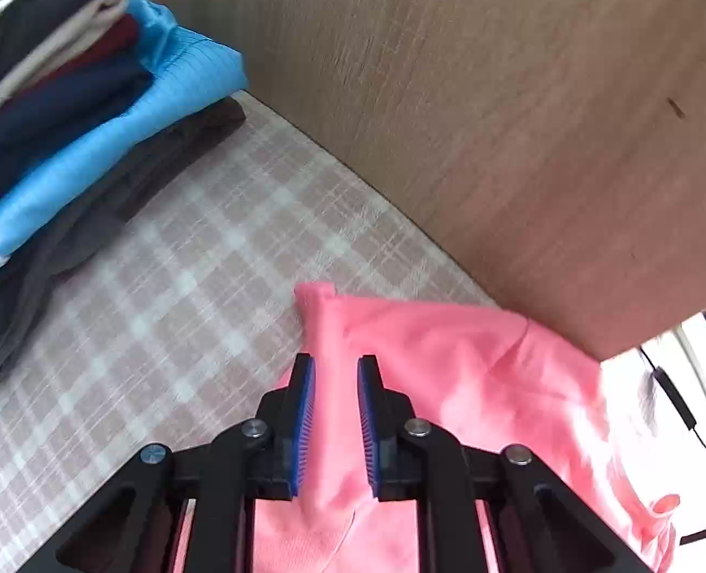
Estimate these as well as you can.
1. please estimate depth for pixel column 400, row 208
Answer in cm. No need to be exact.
20 cm
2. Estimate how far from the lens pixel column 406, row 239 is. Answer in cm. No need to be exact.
19 cm
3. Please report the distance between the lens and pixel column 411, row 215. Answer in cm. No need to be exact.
20 cm
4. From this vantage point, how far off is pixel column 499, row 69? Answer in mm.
121 mm
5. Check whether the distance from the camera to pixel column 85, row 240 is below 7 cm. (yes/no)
no
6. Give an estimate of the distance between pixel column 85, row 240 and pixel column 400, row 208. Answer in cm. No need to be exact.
19 cm
